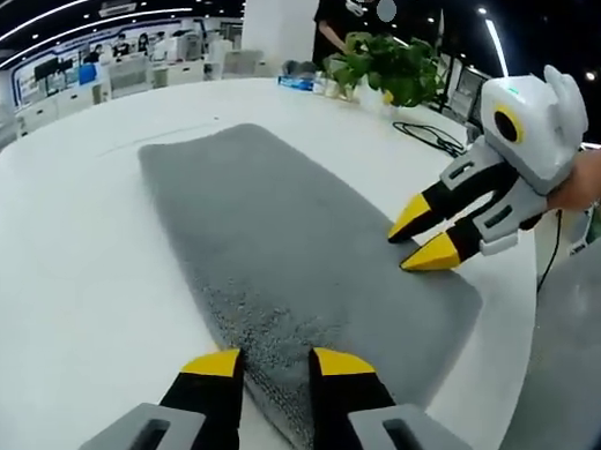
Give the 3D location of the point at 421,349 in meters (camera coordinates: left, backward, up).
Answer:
(-0.081, -0.132, -0.080)

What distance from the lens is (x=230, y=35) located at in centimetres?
403.0

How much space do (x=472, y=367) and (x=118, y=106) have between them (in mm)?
943

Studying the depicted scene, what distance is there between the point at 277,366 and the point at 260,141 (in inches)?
11.57

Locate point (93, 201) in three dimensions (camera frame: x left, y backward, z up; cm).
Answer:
(23.1, -20.2, 3.2)

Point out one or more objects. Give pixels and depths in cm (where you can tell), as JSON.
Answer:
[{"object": "grey towel", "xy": [295, 248], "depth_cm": 18.0}, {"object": "white table", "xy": [52, 260]}, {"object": "person", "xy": [335, 23]}, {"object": "green potted plant", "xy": [387, 66], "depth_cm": 57.1}, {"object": "black cable", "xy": [427, 135]}]

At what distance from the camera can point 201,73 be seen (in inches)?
82.25

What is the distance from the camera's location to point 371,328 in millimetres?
140

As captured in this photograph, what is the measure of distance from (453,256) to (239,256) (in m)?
0.159

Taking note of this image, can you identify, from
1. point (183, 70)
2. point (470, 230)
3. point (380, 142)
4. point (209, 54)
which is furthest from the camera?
point (209, 54)

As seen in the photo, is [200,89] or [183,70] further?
[183,70]

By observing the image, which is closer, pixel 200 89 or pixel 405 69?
pixel 405 69

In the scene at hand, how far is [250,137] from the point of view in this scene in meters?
0.337

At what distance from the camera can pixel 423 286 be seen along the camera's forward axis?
0.576 feet

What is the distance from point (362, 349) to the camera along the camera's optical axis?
0.421 ft

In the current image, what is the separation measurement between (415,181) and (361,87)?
51.9 centimetres

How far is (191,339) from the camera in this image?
0.125m

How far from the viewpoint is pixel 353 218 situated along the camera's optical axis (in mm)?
230
